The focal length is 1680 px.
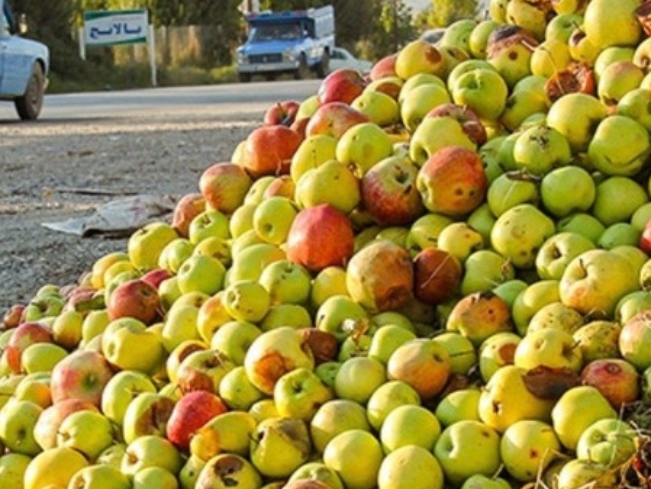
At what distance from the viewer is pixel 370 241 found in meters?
3.41

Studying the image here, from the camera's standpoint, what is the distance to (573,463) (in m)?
2.67

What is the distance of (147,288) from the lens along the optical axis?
11.8ft

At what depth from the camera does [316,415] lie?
2951 millimetres

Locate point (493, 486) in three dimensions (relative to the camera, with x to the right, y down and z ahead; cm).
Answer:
(27, 39, 276)

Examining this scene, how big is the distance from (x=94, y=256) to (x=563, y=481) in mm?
6810

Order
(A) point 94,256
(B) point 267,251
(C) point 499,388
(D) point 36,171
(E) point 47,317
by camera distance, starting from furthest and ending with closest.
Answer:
(D) point 36,171 > (A) point 94,256 > (E) point 47,317 > (B) point 267,251 > (C) point 499,388

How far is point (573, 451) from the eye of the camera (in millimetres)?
2796

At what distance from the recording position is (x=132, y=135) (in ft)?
63.2

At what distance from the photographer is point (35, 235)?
997 centimetres

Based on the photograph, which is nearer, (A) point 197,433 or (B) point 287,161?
(A) point 197,433

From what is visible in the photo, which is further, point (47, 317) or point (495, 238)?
point (47, 317)

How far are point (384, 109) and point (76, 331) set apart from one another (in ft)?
2.79

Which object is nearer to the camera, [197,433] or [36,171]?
[197,433]

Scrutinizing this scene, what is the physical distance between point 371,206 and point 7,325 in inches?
86.7

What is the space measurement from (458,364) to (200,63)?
5820cm

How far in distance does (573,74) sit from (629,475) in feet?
3.95

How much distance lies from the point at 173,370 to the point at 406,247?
0.53 metres

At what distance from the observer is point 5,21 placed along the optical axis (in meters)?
25.2

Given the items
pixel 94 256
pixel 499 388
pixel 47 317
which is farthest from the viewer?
pixel 94 256

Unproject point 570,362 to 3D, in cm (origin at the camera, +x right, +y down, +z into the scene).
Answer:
(41, 20, 290)

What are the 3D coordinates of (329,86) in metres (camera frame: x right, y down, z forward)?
(0.01, -0.37, 3.97)

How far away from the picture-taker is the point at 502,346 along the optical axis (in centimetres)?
300
